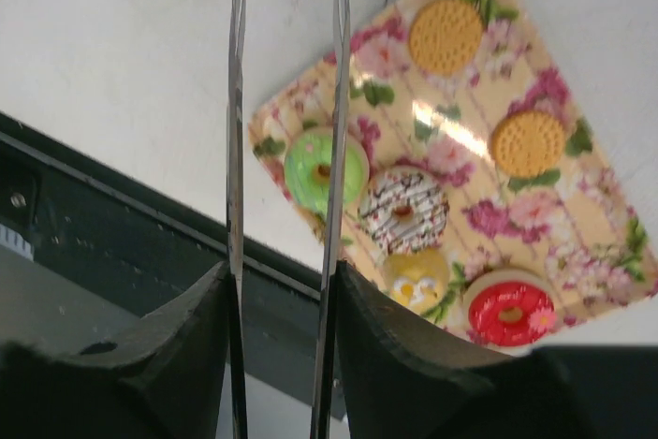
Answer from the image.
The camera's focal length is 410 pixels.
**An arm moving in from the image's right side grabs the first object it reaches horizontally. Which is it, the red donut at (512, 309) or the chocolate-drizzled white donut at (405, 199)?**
the red donut

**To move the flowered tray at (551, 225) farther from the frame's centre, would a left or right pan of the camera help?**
left

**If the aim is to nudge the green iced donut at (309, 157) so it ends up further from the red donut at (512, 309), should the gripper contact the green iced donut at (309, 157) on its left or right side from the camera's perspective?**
right

